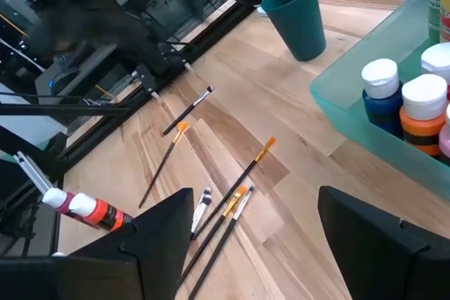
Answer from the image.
To bring the tool in line with the white cap at pixel [381, 70], nudge it right.
The gripper-frame vertical offset from the gripper line to the white cap at pixel [381, 70] comes out to 39 millimetres up.
From the lens, the white cap at pixel [381, 70] is about 218 millimetres away.
